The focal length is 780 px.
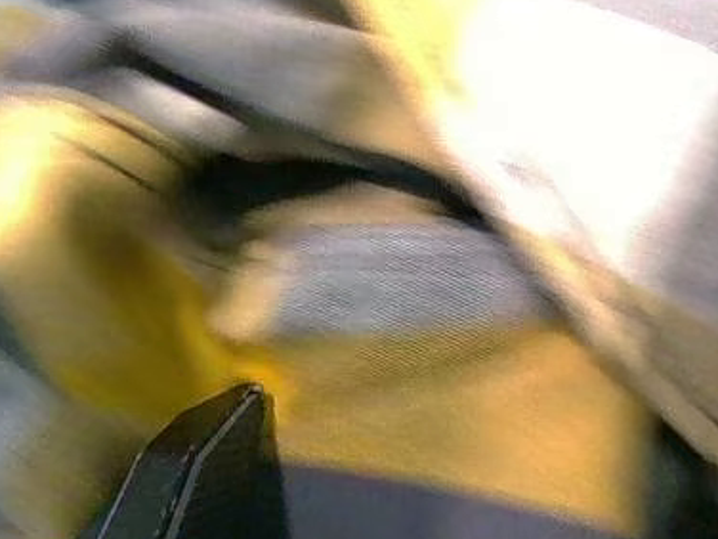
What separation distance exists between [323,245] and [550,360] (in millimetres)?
37

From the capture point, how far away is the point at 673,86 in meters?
0.103

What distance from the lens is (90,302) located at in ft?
0.310

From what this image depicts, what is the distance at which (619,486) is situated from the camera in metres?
0.095

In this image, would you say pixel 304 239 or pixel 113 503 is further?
pixel 304 239

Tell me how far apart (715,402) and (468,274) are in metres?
0.037

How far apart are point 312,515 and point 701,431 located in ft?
0.175

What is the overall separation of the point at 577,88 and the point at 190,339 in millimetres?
63

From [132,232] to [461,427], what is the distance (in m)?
0.049

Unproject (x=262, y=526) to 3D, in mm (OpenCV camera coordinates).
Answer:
(-11, 30, 89)

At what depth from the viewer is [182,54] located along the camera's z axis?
11.7 cm

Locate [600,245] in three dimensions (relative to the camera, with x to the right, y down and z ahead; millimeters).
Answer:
(32, -3, 101)

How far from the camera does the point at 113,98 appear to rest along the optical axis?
0.118m

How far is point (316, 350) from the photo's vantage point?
0.109m

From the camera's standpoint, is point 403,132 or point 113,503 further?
point 403,132

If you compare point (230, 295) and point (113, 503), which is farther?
point (230, 295)

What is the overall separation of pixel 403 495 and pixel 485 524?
1.1 cm

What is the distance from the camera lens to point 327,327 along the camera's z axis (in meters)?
0.109

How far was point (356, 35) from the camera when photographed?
0.114m

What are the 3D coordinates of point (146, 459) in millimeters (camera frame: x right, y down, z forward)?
(-23, 21, 85)

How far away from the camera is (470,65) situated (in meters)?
0.109
